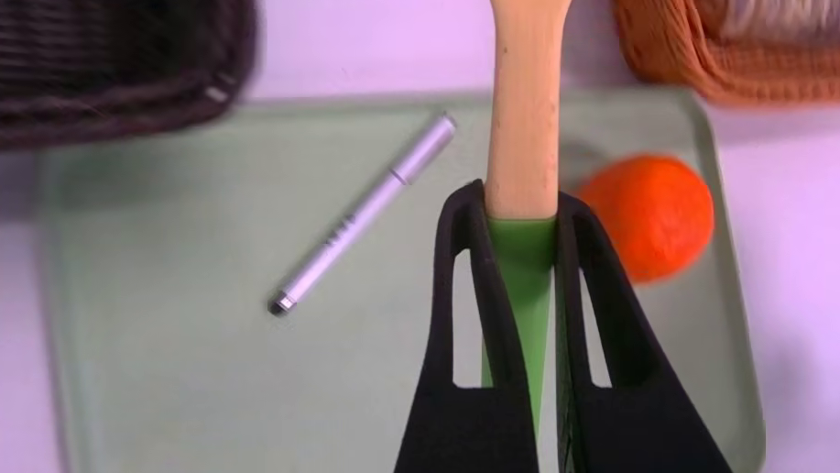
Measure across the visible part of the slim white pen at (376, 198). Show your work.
Real size ≈ 13.9 cm
Endpoints: (270, 312), (451, 119)
Size in pixels = √((451 - 270)² + (312 - 119)²) = 265 px
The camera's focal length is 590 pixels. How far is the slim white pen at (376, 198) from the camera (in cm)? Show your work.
Distance = focal length · real size / size in pixels = 590 · 13.9 / 265 = 30.9 cm
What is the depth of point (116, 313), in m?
0.265
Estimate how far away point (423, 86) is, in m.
0.336
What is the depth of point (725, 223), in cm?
40.6
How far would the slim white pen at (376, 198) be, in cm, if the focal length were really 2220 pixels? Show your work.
Distance = focal length · real size / size in pixels = 2220 · 13.9 / 265 = 116.4 cm
